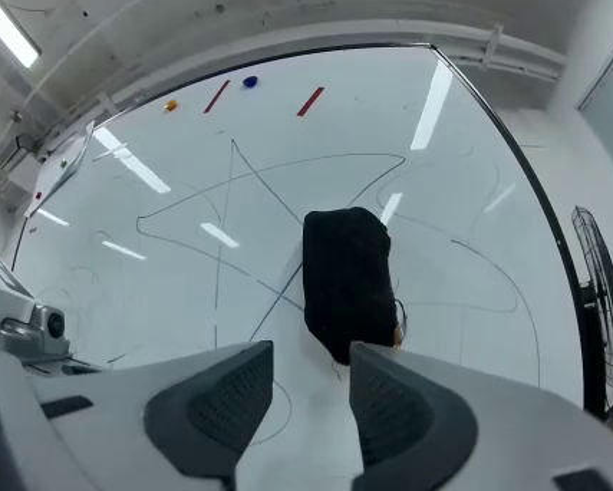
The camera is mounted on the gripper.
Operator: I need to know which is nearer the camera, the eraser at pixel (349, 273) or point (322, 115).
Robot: the eraser at pixel (349, 273)
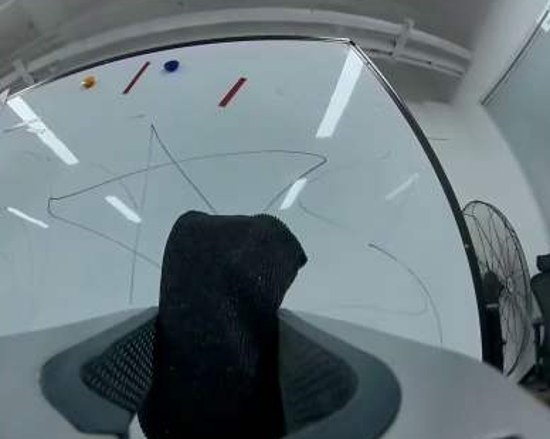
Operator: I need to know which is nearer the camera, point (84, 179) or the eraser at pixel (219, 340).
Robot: the eraser at pixel (219, 340)
